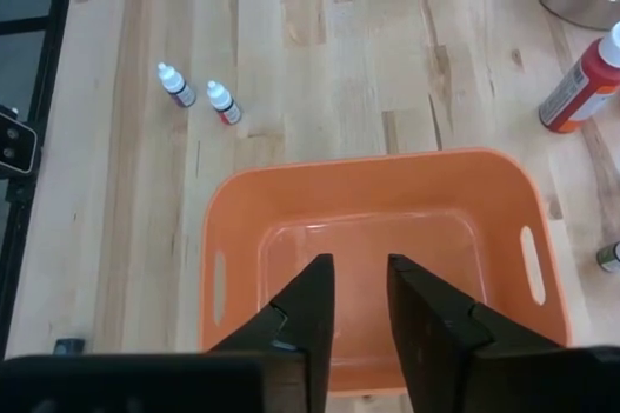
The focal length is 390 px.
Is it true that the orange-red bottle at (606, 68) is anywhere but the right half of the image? no
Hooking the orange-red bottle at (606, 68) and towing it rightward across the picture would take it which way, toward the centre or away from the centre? away from the centre
